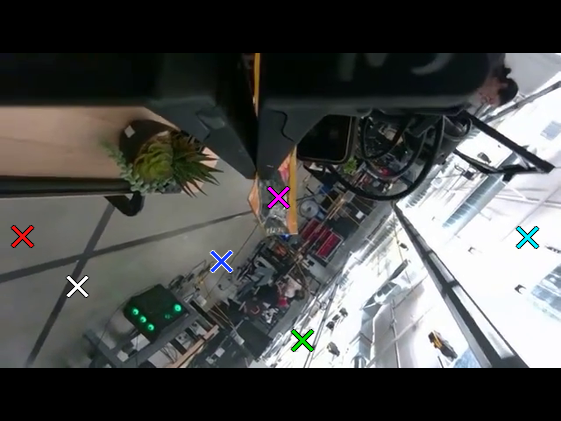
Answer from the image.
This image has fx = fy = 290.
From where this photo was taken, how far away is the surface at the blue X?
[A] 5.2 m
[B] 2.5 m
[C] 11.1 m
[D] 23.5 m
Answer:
A
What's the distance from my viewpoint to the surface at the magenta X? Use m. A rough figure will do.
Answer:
0.1 m
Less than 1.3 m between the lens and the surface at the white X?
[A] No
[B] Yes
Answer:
A
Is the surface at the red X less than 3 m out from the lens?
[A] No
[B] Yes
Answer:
B
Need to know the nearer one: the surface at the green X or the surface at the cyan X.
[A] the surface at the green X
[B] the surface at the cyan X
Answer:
B
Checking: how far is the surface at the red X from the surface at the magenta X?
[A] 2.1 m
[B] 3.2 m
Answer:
A
